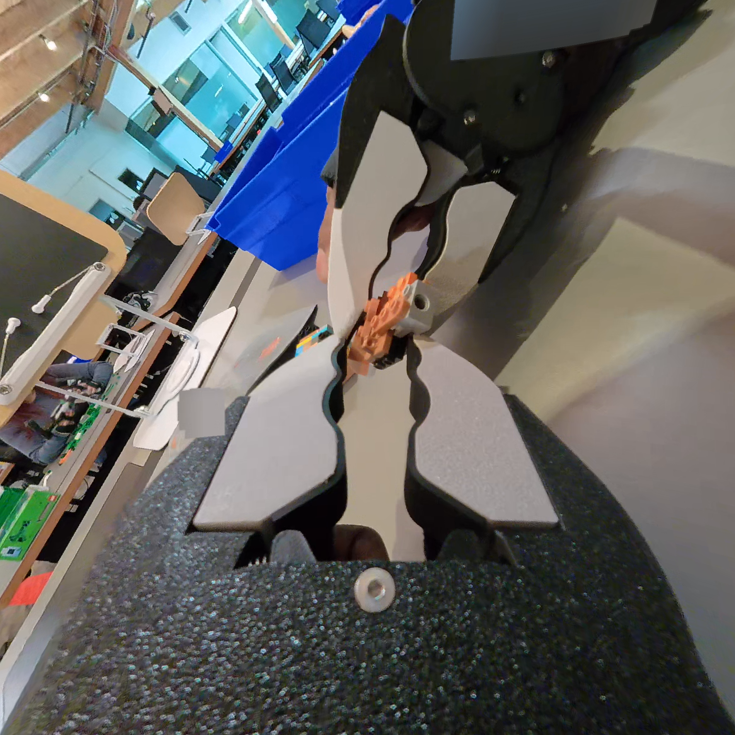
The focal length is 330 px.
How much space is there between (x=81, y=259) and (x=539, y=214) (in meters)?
0.59

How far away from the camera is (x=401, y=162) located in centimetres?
13.3

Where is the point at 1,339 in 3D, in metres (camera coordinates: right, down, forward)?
(-0.446, -0.035, 0.425)

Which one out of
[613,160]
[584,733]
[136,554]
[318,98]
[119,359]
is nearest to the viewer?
[584,733]

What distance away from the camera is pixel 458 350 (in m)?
0.19

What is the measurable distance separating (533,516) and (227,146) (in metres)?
6.16

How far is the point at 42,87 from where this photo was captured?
5.05 metres

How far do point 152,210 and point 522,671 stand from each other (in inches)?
85.21

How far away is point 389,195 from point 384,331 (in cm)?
5.7

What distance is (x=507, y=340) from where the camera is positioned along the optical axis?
172 millimetres

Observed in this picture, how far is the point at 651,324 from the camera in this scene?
0.425 ft

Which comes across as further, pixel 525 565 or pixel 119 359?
pixel 119 359

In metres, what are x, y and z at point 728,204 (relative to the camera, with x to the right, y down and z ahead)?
(0.149, -0.067, 0.131)

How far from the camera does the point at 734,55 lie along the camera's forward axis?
0.16m

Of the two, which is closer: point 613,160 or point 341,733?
point 341,733

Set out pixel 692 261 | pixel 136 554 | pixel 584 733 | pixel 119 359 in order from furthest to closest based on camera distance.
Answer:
pixel 119 359
pixel 692 261
pixel 136 554
pixel 584 733

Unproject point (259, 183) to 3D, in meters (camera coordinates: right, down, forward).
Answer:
(-0.103, -0.179, 0.325)

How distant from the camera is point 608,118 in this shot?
7.76 inches

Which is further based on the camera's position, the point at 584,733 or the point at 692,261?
the point at 692,261

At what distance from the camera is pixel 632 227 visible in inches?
6.08

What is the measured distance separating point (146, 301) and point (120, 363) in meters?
0.38

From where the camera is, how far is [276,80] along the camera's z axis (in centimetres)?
488.5

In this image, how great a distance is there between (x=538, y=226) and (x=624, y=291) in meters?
0.07
